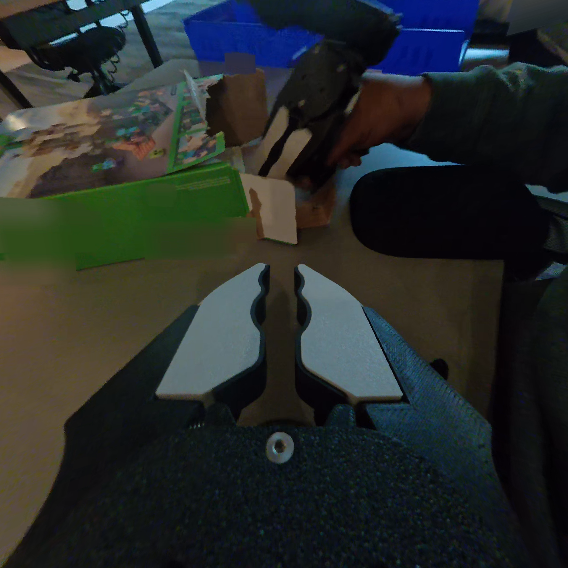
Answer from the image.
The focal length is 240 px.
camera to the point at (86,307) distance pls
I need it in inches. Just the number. 9.6
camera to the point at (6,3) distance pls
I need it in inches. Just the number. 39.2
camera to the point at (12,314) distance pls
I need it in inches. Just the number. 9.7
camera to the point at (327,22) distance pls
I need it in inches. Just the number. 6.6
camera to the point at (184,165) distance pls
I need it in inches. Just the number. 7.7
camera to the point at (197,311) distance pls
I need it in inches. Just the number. 3.6
